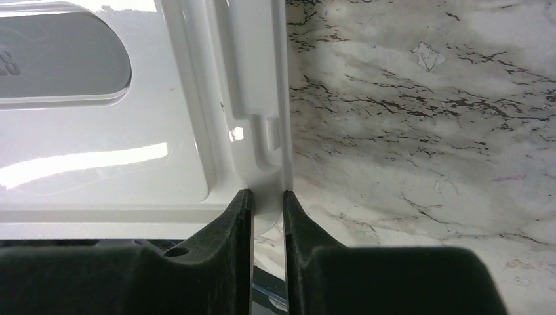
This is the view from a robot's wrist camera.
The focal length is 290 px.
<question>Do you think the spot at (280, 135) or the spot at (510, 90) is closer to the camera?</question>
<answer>the spot at (510, 90)</answer>
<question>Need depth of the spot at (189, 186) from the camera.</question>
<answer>16 cm</answer>
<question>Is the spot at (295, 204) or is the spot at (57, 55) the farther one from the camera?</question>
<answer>the spot at (57, 55)</answer>
